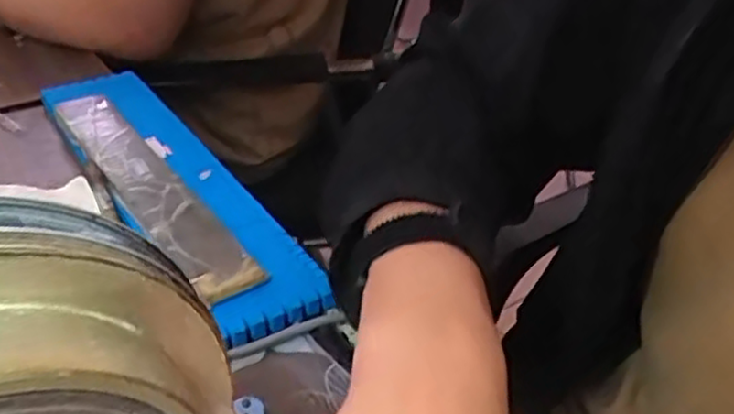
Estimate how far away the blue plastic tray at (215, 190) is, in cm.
50.1
